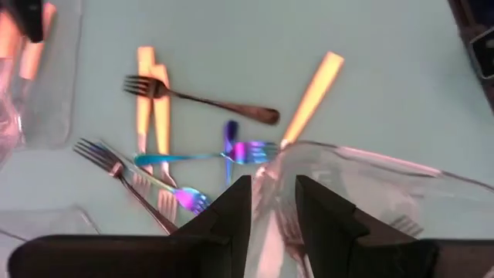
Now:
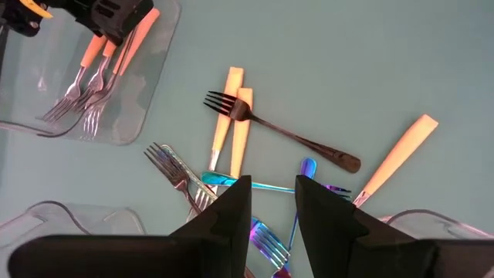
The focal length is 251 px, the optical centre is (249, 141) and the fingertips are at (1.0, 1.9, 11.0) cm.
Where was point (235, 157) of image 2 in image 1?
[160, 134]
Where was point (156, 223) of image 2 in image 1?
[105, 218]
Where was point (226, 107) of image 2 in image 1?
[143, 89]
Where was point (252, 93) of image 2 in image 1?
[164, 69]
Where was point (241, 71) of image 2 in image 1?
[151, 49]
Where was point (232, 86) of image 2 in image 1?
[144, 66]
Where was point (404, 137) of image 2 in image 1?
[314, 79]
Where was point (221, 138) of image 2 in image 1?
[144, 120]
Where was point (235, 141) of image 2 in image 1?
[157, 119]
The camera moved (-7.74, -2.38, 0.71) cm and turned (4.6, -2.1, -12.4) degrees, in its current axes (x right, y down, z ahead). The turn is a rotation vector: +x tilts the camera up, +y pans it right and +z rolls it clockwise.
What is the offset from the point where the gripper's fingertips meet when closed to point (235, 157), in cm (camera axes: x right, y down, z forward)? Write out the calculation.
In image 1: (160, 134)
Lens distortion: small
With the camera's turn undone = (160, 134) rotated by (-4.6, 2.1, 12.4) degrees = (172, 136)
Shift in x = 172 − 235 = -63 px
Pixels from centre = 172 − 249 = -77 px
Depth = (focal length × move right − pixels from centre × move ahead) ÷ shift = (251 × (-7.74) − (-77) × 0.71) ÷ (-63) = (-1942.74 − (-54.67)) ÷ (-63) = -1888.07 ÷ (-63) = 30.0 cm
Right of the camera = (x − centre x) × depth ÷ focal length = (235 − 249) × 30.0 ÷ 251 = -1.7 cm
Down from the camera = (y − centre y) × depth ÷ focal length = (157 − 141) × 30.0 ÷ 251 = 1.9 cm
Offset = (right, down, depth) − fingertips = (-1.7, 1.9, 30.0) − (1.0, 1.9, 11.0) = (-2.7, 0.0, 19.0) cm
If I closed now, would that point be between the fingertips? no
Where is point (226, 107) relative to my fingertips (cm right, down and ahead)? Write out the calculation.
In image 1: (143, 89)
Lens distortion: small
With the camera's turn undone = (143, 89) rotated by (-4.6, 2.1, 12.4) degrees = (166, 90)
Shift in x = 166 − 226 = -60 px
Pixels from centre = 166 − 249 = -83 px
Depth = (focal length × move right − pixels from centre × move ahead) ÷ shift = (251 × (-7.74) − (-83) × 0.71) ÷ (-60) = (-1942.74 − (-58.93)) ÷ (-60) = -1883.81 ÷ (-60) = 31.4 cm
Right of the camera = (x − centre x) × depth ÷ focal length = (226 − 249) × 31.4 ÷ 251 = -2.9 cm
Down from the camera = (y − centre y) × depth ÷ focal length = (107 − 141) × 31.4 ÷ 251 = -4.3 cm
Offset = (right, down, depth) − fingertips = (-2.9, -4.3, 31.4) − (1.0, 1.9, 11.0) = (-3.9, -6.2, 20.4) cm
If I closed now, would that point be between the fingertips? no
